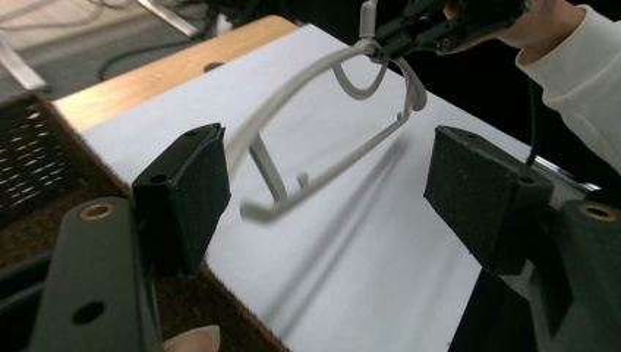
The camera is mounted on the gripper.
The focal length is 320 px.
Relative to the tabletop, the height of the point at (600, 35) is 237 mm.
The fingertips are 257 mm off the tabletop.
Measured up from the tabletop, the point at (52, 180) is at 17 mm.
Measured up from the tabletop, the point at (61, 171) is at 23 mm.
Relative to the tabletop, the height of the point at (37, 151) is 59 mm.
